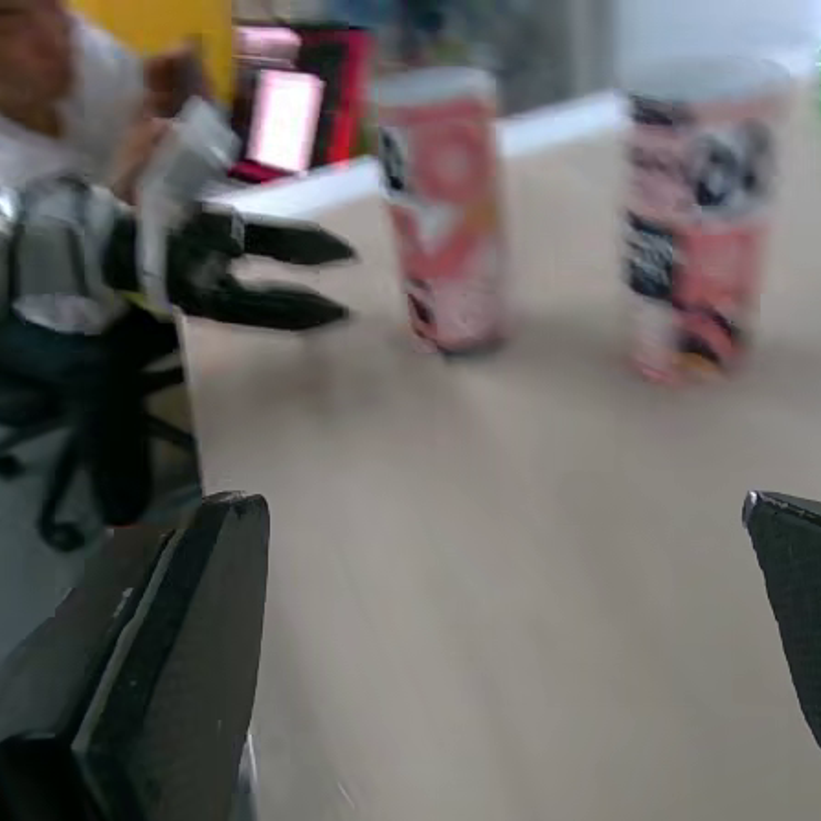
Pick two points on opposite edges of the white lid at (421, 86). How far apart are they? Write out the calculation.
Physical span ~ 6.5 cm
Edges: (371, 93), (493, 78)
Apparent span = sqrt((493 - 371)**2 + (93 - 78)**2) = 123 px
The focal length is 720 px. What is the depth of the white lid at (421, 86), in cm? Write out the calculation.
Distance from the camera = focal length * physical span / apparent span = 720 * 6.5 / 123 = 38.0 cm
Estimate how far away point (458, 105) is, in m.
0.353
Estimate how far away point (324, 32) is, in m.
0.956
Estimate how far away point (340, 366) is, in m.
0.452
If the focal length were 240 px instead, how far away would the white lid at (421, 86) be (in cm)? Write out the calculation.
Distance from the camera = focal length * physical span / apparent span = 240 * 6.5 / 123 = 12.7 cm
